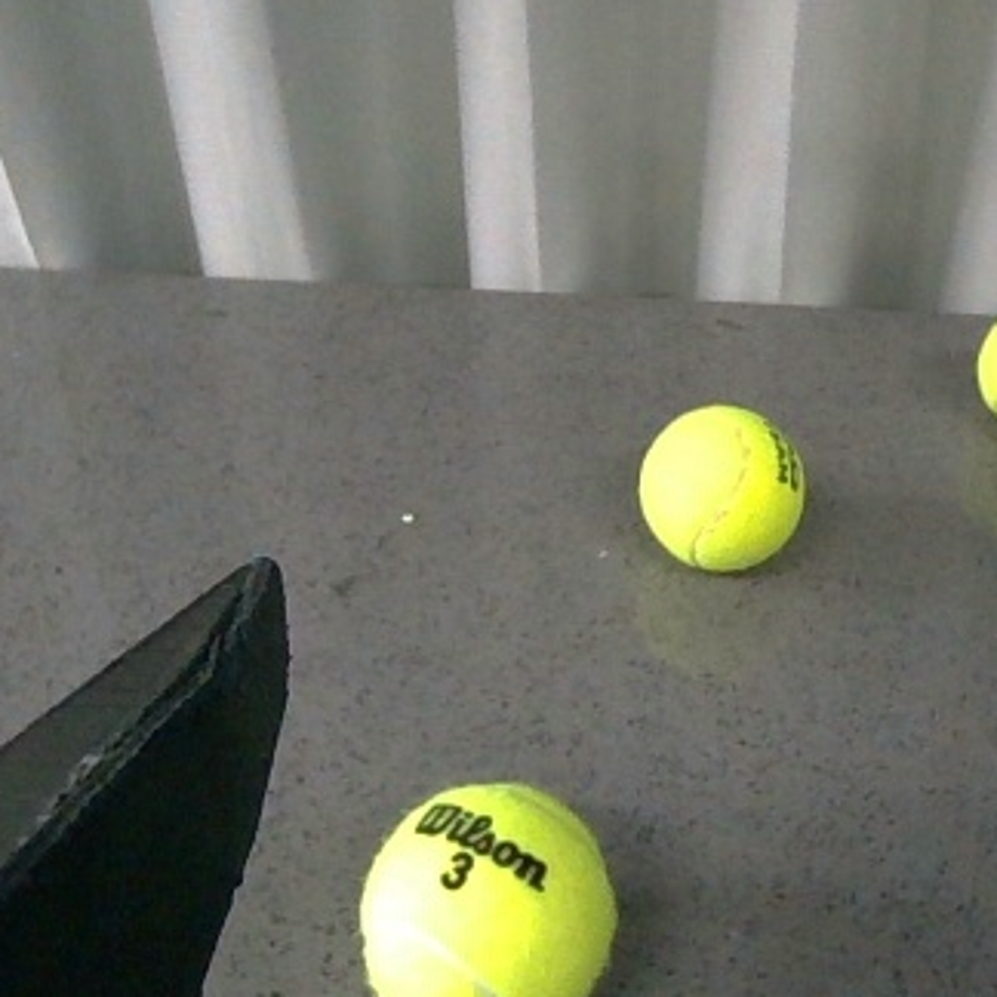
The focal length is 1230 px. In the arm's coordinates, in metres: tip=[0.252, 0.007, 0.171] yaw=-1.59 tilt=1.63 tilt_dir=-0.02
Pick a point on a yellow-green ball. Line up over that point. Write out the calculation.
Yellow-green ball: at (487, 906)
Going straight down, the gripper lands: below the image
Offset right in the image ≈ -0.049 m
Offset up in the image ≈ 0.134 m
Image right, in the arm's axes = (cos(yaw), sin(yaw)) = (cos(-1.59), sin(-1.59)) = (-0.019, -1.000)
Image up, in the arm's axes = (-sin(yaw), cos(yaw)) = (1.000, -0.019)
Move = offset right * image right + offset up * image up = -0.049 * (-0.019, -1.000) + 0.134 * (1.000, -0.019) = (0.135, 0.046) m
New position = tip + move = (0.252, 0.007) + (0.135, 0.046) = (0.387, 0.053) m
Length of the move = sqrt(0.135^2 + 0.046^2) = 0.143 m
Lined up to begin with (within 0.02 m)? 0.143 >= 0.02, so no
